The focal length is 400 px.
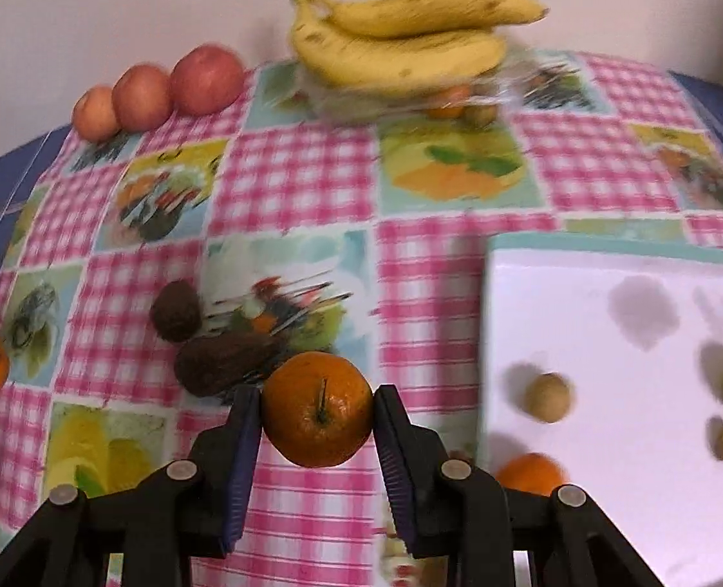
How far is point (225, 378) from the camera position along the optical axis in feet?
0.673

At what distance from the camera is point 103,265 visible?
10.93 inches

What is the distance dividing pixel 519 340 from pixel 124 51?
1.689 ft

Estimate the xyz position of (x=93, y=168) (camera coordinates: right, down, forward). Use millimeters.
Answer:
(-291, -140, 347)

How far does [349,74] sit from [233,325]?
0.191 meters

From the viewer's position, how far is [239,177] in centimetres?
29.4

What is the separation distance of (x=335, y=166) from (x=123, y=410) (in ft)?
0.758

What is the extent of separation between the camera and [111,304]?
0.851ft

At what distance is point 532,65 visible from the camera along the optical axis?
24.0 cm

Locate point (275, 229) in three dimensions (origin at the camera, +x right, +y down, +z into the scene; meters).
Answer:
(-0.058, -0.044, 0.265)

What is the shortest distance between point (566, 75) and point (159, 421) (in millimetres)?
469

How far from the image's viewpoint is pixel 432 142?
0.944 ft

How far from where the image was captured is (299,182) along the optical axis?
280mm

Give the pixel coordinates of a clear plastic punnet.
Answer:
(501, 87)

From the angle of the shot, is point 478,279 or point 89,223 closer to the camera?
point 478,279

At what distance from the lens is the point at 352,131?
30.9 centimetres

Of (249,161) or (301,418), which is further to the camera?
(249,161)

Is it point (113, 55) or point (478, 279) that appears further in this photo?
point (113, 55)
